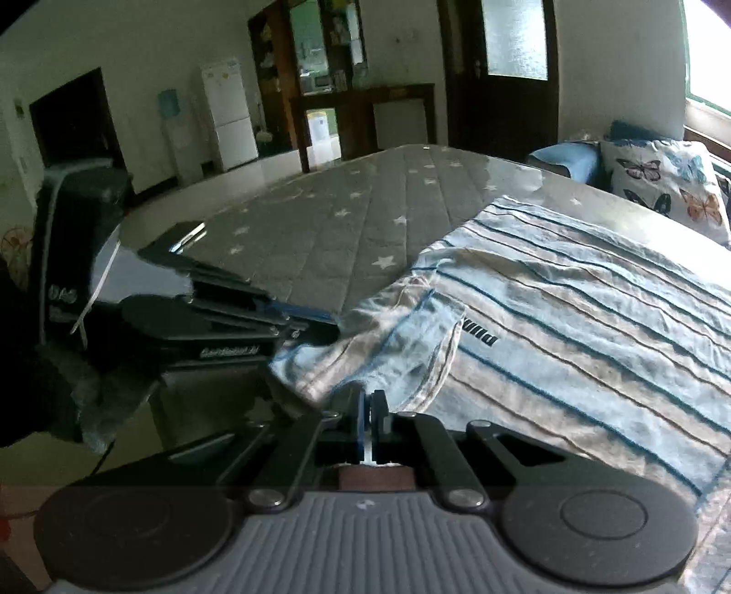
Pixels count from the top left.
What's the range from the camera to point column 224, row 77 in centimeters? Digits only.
310.8

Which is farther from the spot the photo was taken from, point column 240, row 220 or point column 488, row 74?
point column 488, row 74

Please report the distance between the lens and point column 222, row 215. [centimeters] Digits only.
53.2

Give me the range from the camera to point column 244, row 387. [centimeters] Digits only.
23.9

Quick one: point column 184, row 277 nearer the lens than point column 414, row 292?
Yes.

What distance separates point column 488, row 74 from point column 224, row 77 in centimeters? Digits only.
306.8

